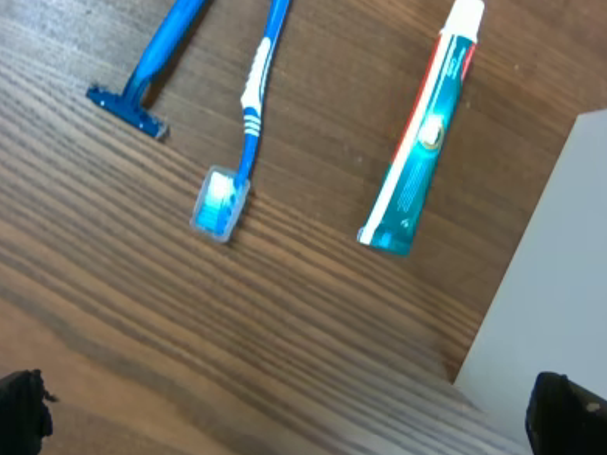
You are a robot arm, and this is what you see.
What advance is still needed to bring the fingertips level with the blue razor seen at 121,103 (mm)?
185 mm forward.
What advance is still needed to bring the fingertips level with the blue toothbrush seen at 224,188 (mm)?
173 mm forward.
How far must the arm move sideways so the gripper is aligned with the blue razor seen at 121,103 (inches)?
Close to 3.4 in to the left.
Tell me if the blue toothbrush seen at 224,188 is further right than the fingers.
No
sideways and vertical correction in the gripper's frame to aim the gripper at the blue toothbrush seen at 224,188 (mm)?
It's 34 mm to the left and 30 mm down in the gripper's frame.
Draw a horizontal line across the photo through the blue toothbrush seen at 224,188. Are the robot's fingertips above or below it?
The robot's fingertips appear below the blue toothbrush seen at 224,188 in the photo.
